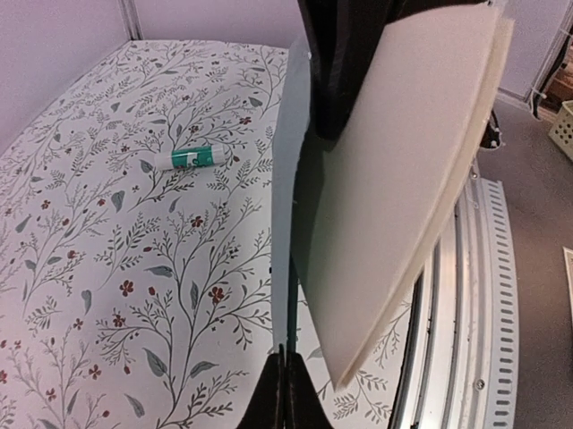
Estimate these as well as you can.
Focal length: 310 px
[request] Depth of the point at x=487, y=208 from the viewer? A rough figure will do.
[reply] The camera is 34 centimetres from the point at x=487, y=208.
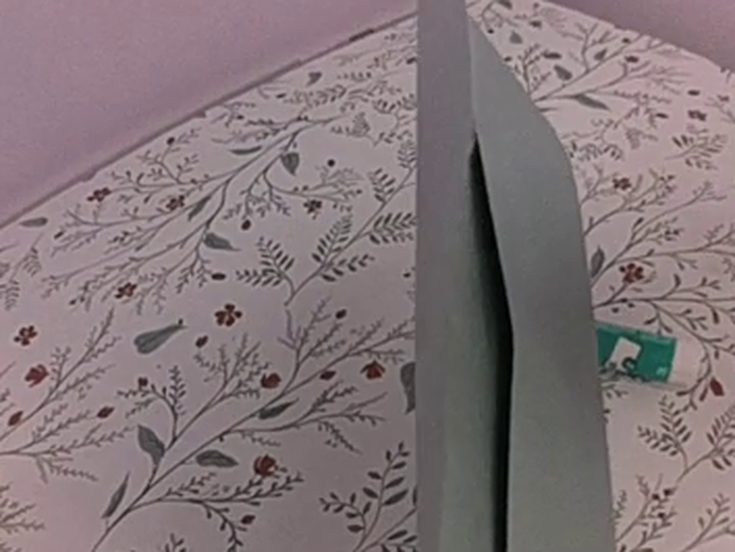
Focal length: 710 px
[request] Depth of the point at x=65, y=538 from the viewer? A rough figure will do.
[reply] The camera is 32 centimetres from the point at x=65, y=538.
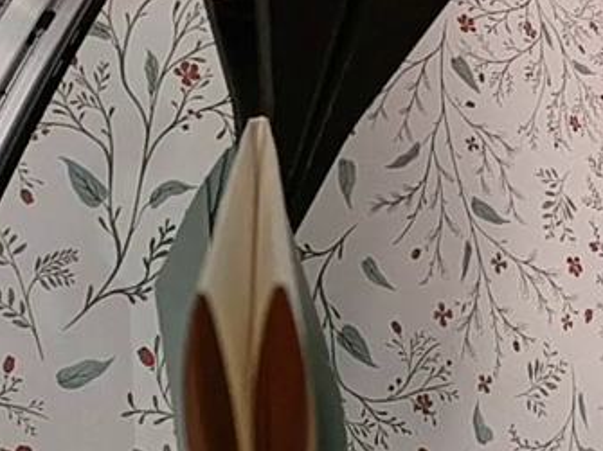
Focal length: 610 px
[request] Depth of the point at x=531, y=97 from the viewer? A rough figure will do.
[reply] The camera is 47 centimetres from the point at x=531, y=97.
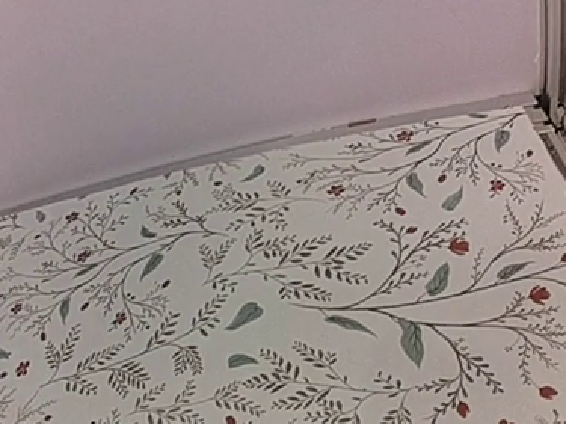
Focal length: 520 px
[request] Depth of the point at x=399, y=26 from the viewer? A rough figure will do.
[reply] The camera is 47 centimetres from the point at x=399, y=26.
